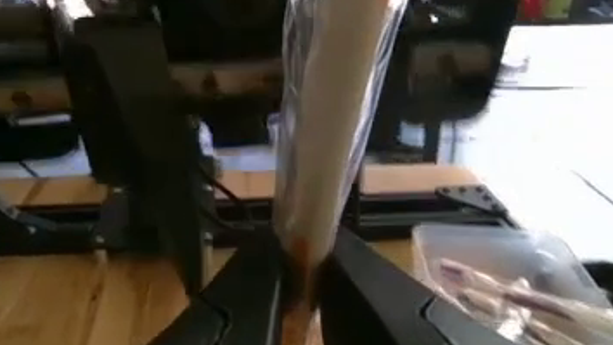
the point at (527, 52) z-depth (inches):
141
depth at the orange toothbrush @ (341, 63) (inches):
3
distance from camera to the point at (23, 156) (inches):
8
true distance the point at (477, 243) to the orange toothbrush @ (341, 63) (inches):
18
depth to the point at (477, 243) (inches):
20
